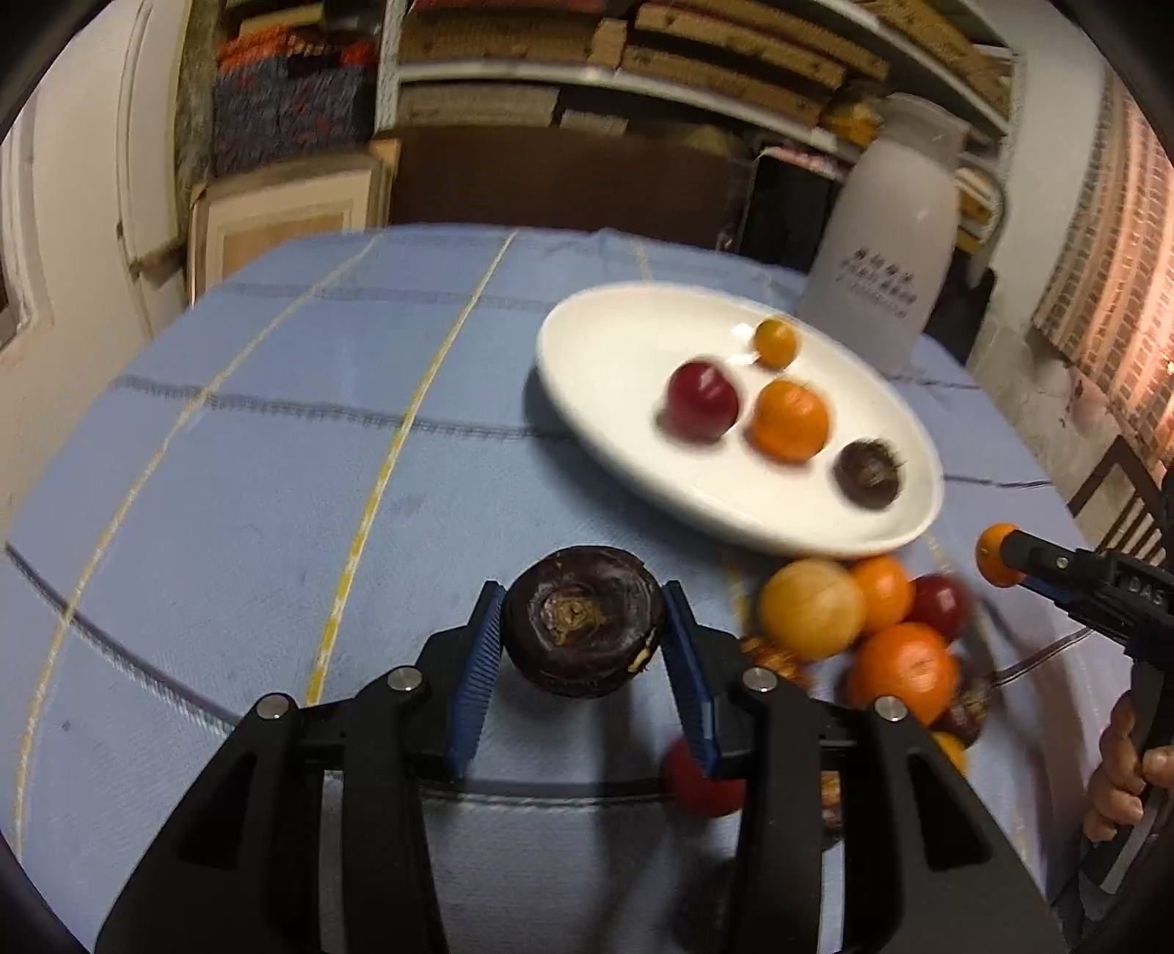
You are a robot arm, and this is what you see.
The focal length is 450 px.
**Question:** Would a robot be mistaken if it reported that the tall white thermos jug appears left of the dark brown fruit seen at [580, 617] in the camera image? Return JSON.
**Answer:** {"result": "yes"}

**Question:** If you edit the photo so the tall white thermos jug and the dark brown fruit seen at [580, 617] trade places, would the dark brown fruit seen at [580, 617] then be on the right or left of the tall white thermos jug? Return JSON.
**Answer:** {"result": "right"}

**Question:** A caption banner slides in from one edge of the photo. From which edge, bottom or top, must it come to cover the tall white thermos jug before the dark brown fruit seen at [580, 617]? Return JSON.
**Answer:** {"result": "top"}

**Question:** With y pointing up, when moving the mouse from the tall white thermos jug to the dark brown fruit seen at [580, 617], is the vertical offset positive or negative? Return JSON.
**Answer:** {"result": "negative"}

